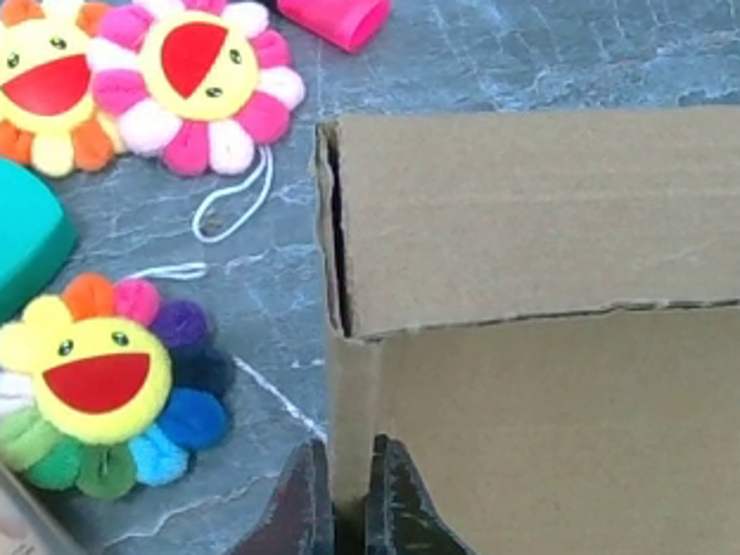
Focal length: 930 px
Q: Which is the far one, the spot at 39,537 or the spot at 722,451?
A: That's the spot at 39,537.
Q: how far away is the spot at 613,219 from the camera in this shot
Use cm.
A: I'd say 11.5 cm.
Q: From where the camera sits, does the spot at 278,157 lie nearer than the spot at 501,311? (yes/no)
A: No.
Q: Distance from the spot at 722,451 to the spot at 613,219? Use cm.
A: Roughly 10.0 cm in a straight line.
Q: What's the distance to the spot at 254,551 from the camera position? Use cm.
A: Roughly 9.8 cm.
